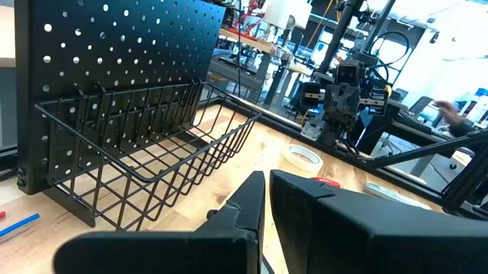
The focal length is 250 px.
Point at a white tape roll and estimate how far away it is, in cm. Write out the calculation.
Pixel: (313, 166)
Endpoints: (284, 149), (320, 167)
Apparent size = √((320 - 284)² + (167 - 149)²) = 40 px
True size ≈ 9.3 cm
Depth = focal length × true size / apparent size = 250 × 9.3 / 40 = 58.1 cm
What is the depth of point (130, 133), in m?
0.350
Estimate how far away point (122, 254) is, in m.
0.035
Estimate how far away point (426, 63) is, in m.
3.530
